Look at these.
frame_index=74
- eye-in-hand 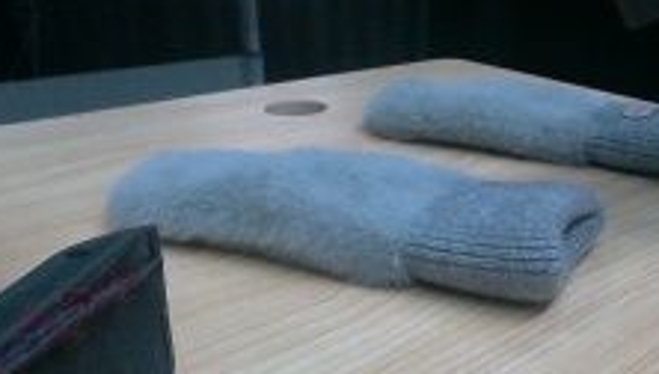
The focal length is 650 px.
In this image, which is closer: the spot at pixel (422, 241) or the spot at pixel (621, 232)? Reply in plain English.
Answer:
Between the spot at pixel (422, 241) and the spot at pixel (621, 232), the one more in the foreground is the spot at pixel (422, 241).
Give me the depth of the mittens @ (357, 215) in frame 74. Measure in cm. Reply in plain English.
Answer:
The mittens @ (357, 215) in frame 74 is at a depth of 27.1 cm.
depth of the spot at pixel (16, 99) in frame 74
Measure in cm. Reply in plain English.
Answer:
Along the camera's viewing axis, the spot at pixel (16, 99) in frame 74 is 162.3 cm out.
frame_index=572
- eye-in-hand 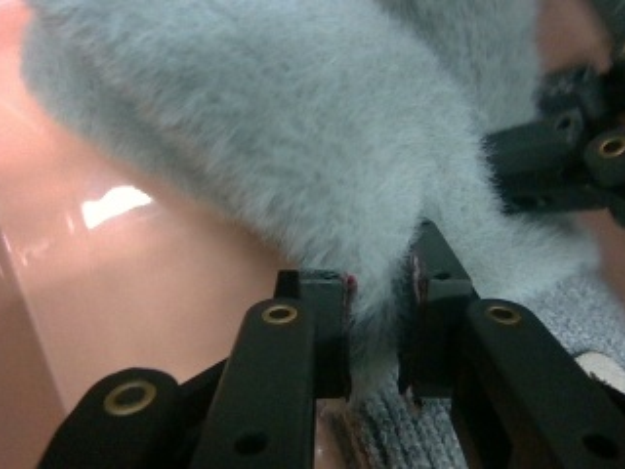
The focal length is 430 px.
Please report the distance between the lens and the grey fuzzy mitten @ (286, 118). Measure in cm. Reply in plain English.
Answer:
The photo places the grey fuzzy mitten @ (286, 118) at a depth of 9.1 cm.
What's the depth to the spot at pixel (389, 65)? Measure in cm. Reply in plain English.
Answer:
The distance between the camera and the spot at pixel (389, 65) comes out to 10.2 cm.
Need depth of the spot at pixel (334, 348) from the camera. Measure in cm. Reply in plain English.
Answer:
From the viewpoint of this photo, the spot at pixel (334, 348) is 8.0 cm away.
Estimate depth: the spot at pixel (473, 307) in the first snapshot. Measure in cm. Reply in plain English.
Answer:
Measured from the camera, the spot at pixel (473, 307) in the first snapshot is 24.4 cm away.
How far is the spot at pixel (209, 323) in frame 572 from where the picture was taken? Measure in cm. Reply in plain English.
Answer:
The estimated depth of the spot at pixel (209, 323) in frame 572 from the camera is 15.2 cm.
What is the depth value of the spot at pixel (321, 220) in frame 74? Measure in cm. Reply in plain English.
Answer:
From the look of it, the spot at pixel (321, 220) in frame 74 is 27.3 cm from the camera.
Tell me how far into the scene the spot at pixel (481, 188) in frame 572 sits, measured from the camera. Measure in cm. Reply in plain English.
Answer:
From the lens, the spot at pixel (481, 188) in frame 572 is about 11.0 cm away.
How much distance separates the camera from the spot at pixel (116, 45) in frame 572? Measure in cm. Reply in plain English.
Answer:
The spot at pixel (116, 45) in frame 572 appears at a camera distance of 9.1 cm.
